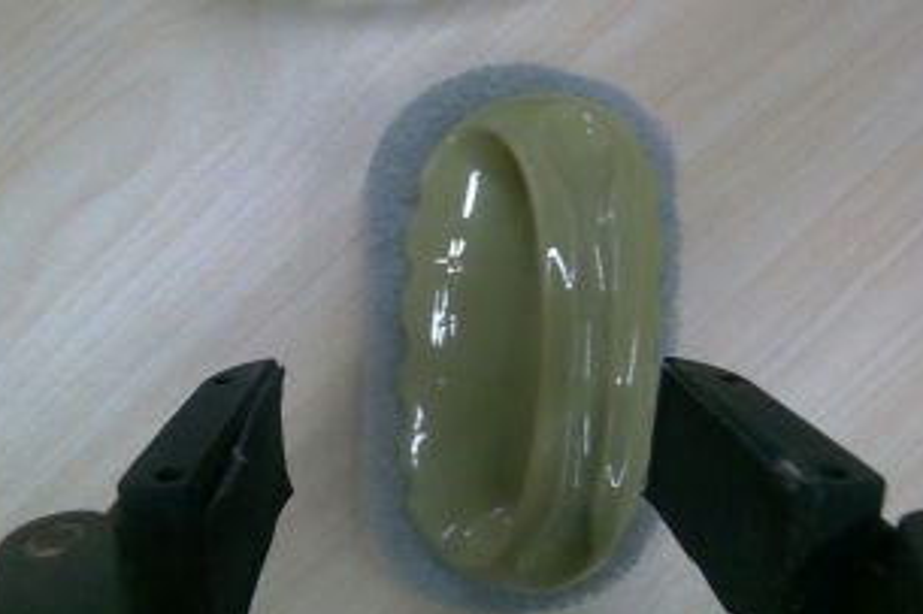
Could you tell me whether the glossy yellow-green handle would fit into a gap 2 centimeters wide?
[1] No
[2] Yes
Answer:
1
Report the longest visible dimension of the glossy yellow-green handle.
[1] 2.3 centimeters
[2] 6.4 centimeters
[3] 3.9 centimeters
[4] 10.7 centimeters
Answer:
4
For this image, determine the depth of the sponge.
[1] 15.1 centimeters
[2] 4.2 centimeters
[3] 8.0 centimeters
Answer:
1
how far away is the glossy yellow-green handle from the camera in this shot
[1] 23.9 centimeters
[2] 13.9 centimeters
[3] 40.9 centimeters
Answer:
2
